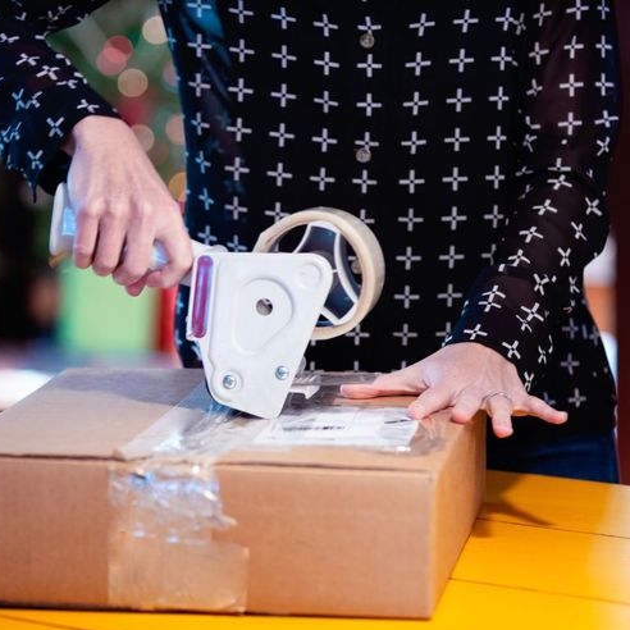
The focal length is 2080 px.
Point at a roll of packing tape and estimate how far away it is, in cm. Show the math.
Position in the image: (338, 251)
Opposite edges: (304, 210), (366, 314)
Apparent size = √((366 - 304)² + (314 - 210)²) = 121 px
Actual size ≈ 8.6 cm
Depth = focal length × actual size / apparent size = 2080 × 8.6 / 121 = 147.8 cm
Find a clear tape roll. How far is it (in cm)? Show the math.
Position in the image: (357, 247)
Opposite edges: (304, 210), (373, 307)
Apparent size = √((373 - 304)² + (307 - 210)²) = 119 px
Actual size ≈ 8.4 cm
Depth = focal length × actual size / apparent size = 2080 × 8.4 / 119 = 146.8 cm
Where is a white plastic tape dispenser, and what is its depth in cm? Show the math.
Position in the image: (266, 300)
Opposite edges: (51, 261), (379, 295)
Apparent size = √((379 - 51)² + (295 - 261)²) = 330 px
Actual size ≈ 23.0 cm
Depth = focal length × actual size / apparent size = 2080 × 23.0 / 330 = 145.0 cm
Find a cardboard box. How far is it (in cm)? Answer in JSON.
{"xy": [273, 501], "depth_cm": 132.2}
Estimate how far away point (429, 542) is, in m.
1.315
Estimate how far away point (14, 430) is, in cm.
140.0
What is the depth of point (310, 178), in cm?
173.8
